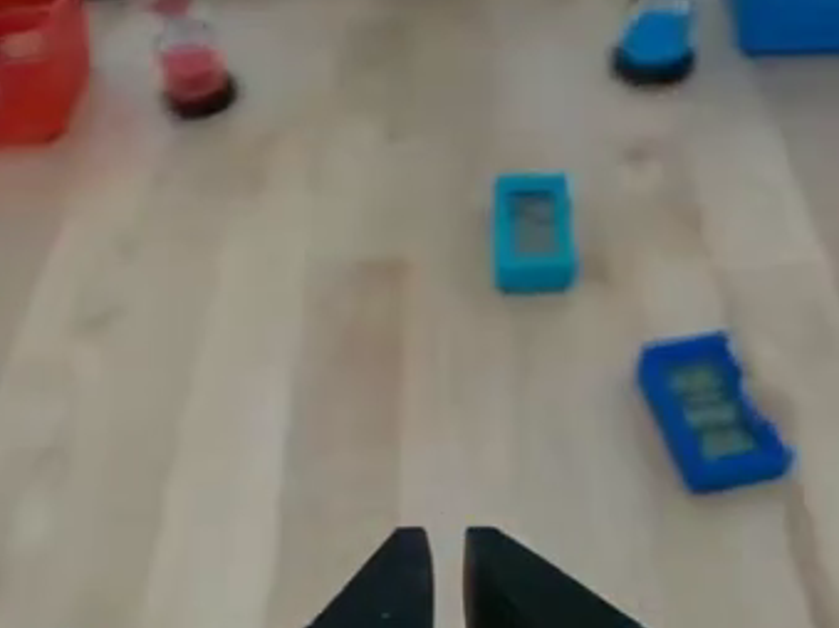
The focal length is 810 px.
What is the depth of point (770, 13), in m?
0.419
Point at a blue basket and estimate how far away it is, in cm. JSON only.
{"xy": [810, 6], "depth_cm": 41.1}
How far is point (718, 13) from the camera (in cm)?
46.7
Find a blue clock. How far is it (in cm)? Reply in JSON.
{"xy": [721, 438], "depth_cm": 29.3}
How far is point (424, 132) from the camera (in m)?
0.439
